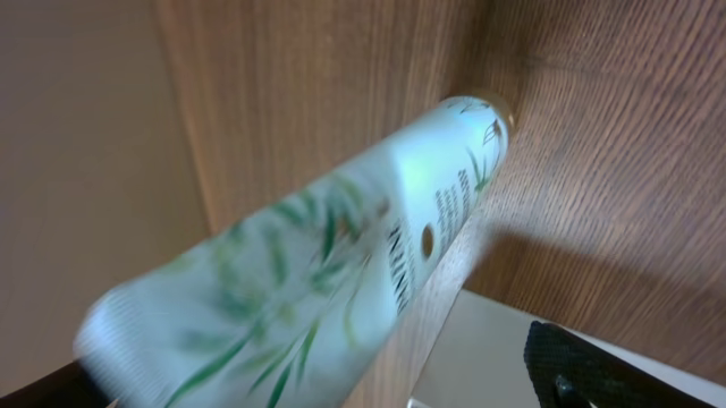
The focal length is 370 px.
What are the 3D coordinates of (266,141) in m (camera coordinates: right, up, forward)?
(-0.083, 0.055, 0.327)

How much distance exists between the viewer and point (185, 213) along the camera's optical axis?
40.9 cm

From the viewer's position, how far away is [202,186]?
1.364 feet

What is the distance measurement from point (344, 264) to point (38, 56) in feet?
0.990

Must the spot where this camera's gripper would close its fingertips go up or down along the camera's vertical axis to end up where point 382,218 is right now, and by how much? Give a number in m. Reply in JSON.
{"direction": "up", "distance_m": 0.031}

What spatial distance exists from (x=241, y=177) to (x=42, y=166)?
0.154 metres

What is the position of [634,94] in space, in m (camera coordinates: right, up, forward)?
(0.134, 0.053, 0.177)

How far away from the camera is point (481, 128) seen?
0.165m

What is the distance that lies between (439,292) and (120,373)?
272 mm

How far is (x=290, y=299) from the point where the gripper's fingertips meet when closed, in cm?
2.4

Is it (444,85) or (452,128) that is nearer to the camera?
(452,128)

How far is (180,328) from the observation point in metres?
0.064

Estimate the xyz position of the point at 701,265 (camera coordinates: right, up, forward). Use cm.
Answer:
(18.5, -3.4, 19.7)

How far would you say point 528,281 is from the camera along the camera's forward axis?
0.843 feet

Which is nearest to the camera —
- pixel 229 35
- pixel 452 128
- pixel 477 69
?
pixel 452 128

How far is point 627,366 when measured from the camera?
6.8 cm

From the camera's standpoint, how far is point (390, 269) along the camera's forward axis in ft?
0.352

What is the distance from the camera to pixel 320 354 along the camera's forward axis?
94 mm

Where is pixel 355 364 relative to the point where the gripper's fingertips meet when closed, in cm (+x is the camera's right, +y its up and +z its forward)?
(-0.1, -1.2, 1.2)

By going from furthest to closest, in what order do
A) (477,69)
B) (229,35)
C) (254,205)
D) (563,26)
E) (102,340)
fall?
(254,205)
(229,35)
(477,69)
(563,26)
(102,340)

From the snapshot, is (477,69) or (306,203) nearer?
(306,203)

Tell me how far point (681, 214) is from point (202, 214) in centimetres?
42.8

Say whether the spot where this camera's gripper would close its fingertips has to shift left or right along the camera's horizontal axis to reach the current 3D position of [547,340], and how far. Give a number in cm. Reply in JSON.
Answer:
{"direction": "right", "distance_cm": 4.4}

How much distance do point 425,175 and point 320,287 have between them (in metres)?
0.055

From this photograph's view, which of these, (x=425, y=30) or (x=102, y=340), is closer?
(x=102, y=340)

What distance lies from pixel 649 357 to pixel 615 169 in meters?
0.135

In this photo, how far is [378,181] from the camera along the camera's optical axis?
105 mm
